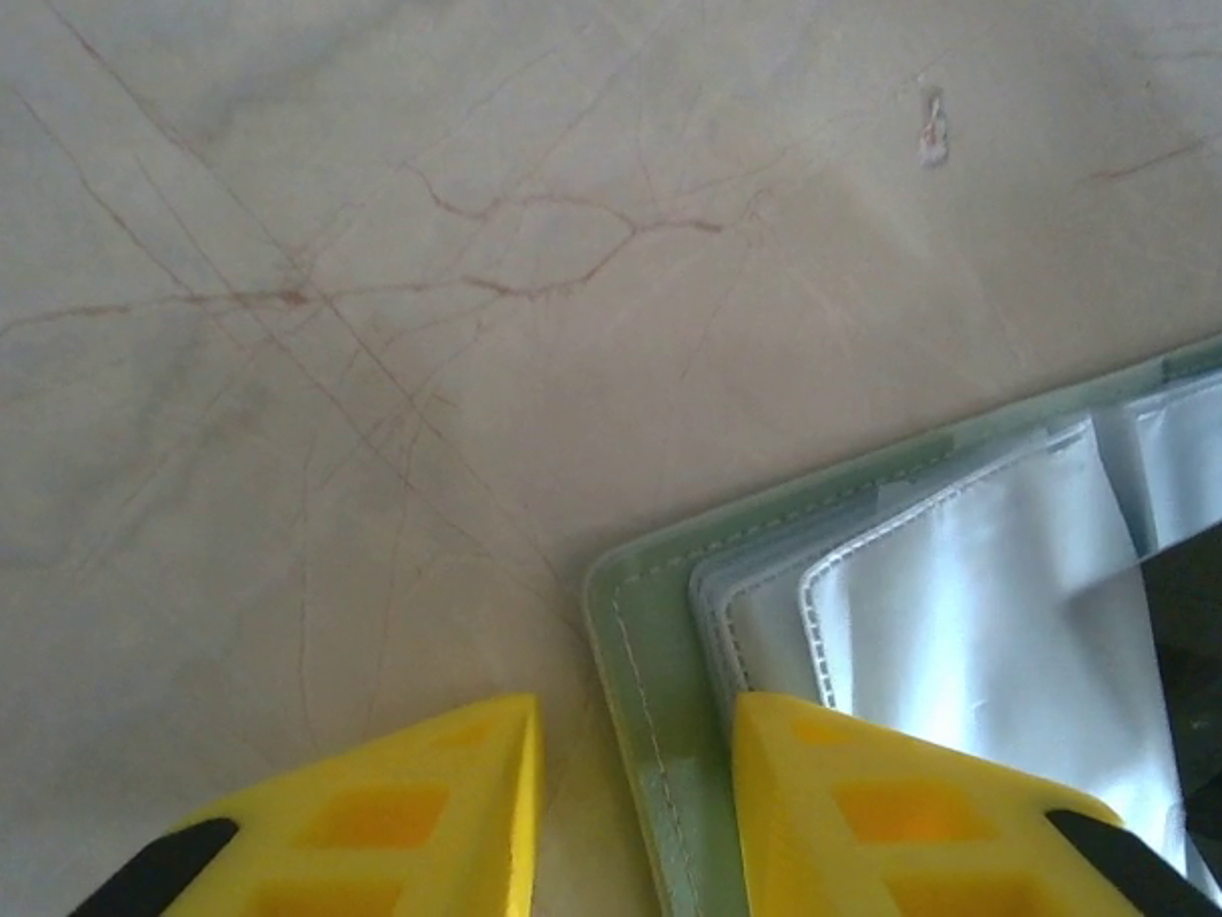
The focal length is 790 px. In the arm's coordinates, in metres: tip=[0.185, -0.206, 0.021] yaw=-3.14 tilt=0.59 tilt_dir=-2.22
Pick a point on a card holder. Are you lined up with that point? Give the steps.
Card holder: at (664, 616)
Where the gripper would land: (632, 730)
Gap right in the picture ≈ 0.005 m
Gap up in the picture ≈ 0.014 m
Picture right, in the arm's axes = (cos(yaw), sin(yaw)) = (cos(-3.14), sin(-3.14)) = (-1.000, -0.002)
Picture up, in the arm's axes = (-sin(yaw), cos(yaw)) = (0.002, -1.000)
Move = gap right · picture right + gap up · picture up = 0.005 · (-1.000, -0.002) + 0.014 · (0.002, -1.000) = (-0.005, -0.014) m
New position = tip + move = (0.185, -0.206) + (-0.005, -0.014) = (0.180, -0.220) m
Distance to move = √((-0.005)² + (-0.014)²) = 0.015 m
Lined up (within 0.02 m)? 0.015 < 0.02, so yes
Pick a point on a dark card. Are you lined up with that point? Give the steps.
Dark card: at (1214, 658)
Where the gripper would land: (632, 730)
Gap right in the picture ≈ 0.085 m
Gap up in the picture ≈ 0.003 m
Picture right, in the arm's axes = (cos(yaw), sin(yaw)) = (cos(-3.14), sin(-3.14)) = (-1.000, -0.002)
Picture up, in the arm's axes = (-sin(yaw), cos(yaw)) = (0.002, -1.000)
Move = gap right · picture right + gap up · picture up = 0.085 · (-1.000, -0.002) + 0.003 · (0.002, -1.000) = (-0.085, -0.003) m
New position = tip + move = (0.185, -0.206) + (-0.085, -0.003) = (0.100, -0.209) m
Distance to move = √((-0.085)² + (-0.003)²) = 0.085 m
Lined up (within 0.02 m)? 0.085 ≥ 0.02, so no
